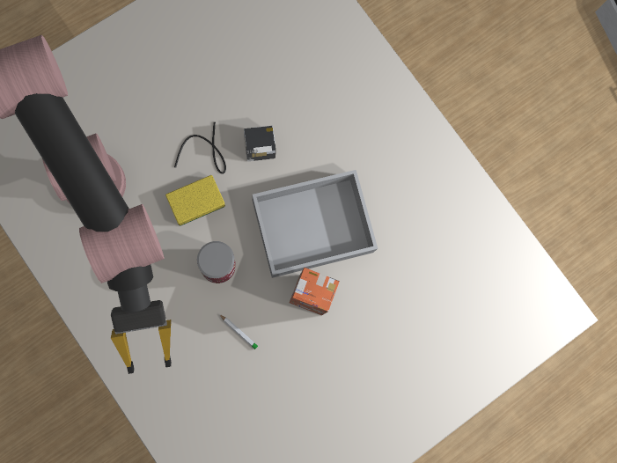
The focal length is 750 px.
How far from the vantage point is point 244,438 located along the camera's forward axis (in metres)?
1.520

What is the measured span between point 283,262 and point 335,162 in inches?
9.81

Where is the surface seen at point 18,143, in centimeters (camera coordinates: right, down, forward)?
(-62.1, -19.0, 158.6)

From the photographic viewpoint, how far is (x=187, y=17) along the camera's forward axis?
1661mm

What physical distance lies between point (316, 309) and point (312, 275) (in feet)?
0.254

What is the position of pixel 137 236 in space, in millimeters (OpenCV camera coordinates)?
(-274, 8, 1192)

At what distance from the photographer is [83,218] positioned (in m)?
1.196

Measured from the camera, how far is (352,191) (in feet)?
5.314

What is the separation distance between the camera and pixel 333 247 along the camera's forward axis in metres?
1.596

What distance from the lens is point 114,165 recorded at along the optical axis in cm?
155.8

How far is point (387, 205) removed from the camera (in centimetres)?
162.3

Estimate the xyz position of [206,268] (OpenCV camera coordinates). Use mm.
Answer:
(-200, 73, 1462)

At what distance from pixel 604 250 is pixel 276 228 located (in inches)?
57.06

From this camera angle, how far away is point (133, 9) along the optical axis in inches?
65.15

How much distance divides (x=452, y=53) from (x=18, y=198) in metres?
1.655

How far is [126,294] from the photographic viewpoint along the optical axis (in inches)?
49.02

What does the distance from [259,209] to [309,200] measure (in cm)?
12.7

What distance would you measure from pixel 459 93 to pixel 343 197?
3.854ft
